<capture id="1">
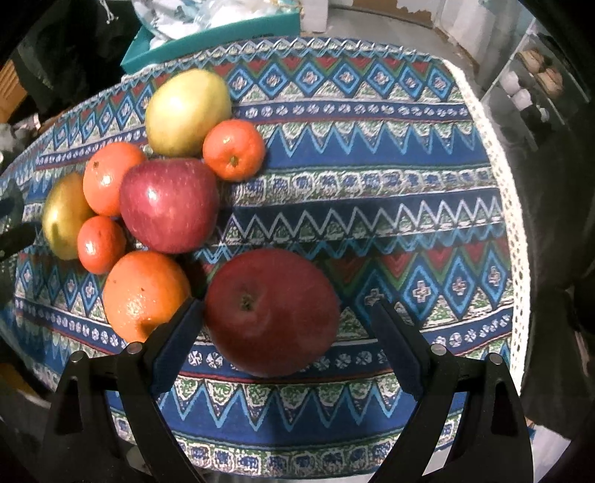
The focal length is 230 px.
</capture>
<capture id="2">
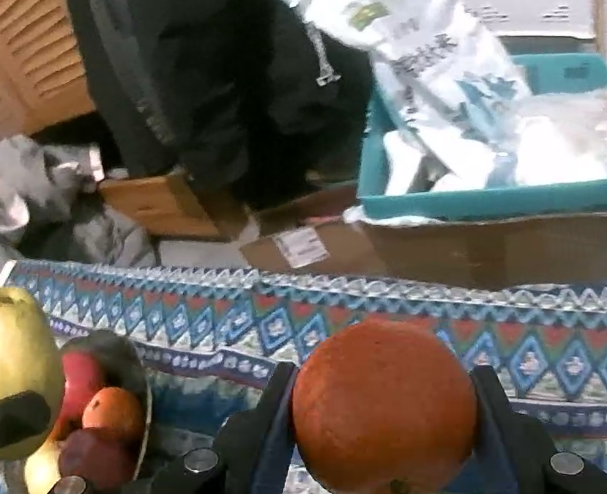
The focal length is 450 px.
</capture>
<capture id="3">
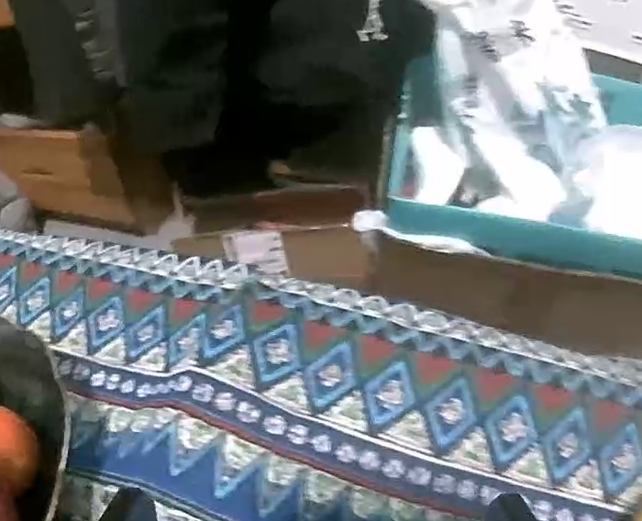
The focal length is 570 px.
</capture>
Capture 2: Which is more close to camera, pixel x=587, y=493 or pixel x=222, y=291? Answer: Pixel x=587, y=493
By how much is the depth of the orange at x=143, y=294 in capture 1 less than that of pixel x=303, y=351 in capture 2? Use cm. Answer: 27.5 centimetres
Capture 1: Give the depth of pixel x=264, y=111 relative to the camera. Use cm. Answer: 18.6 centimetres
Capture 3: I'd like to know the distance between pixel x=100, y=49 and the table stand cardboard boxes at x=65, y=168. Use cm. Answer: 35.9 centimetres
